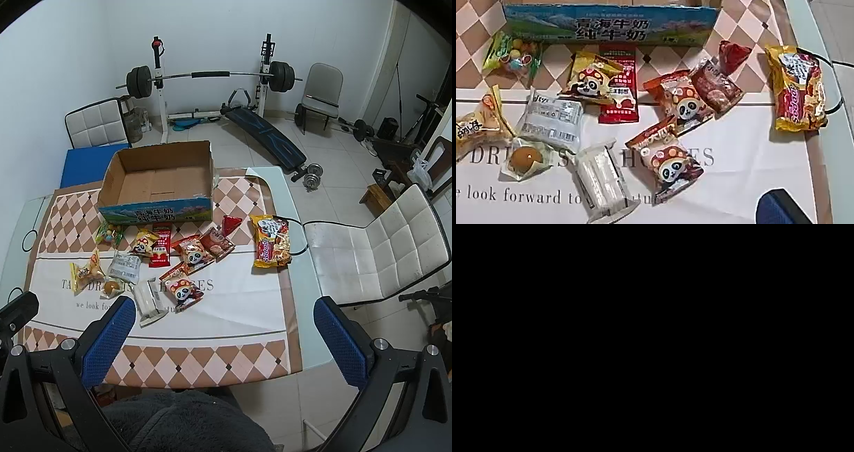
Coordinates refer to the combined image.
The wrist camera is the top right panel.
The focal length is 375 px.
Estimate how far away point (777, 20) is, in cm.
66.9
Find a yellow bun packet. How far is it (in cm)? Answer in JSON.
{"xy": [469, 134], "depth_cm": 50.1}
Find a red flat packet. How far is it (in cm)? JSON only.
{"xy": [619, 89], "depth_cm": 57.9}
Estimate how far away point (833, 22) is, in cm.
160.4
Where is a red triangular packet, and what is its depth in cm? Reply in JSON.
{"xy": [735, 54], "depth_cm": 59.8}
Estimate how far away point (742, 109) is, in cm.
57.7
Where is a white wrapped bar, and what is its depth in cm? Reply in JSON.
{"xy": [602, 186], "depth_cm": 48.6}
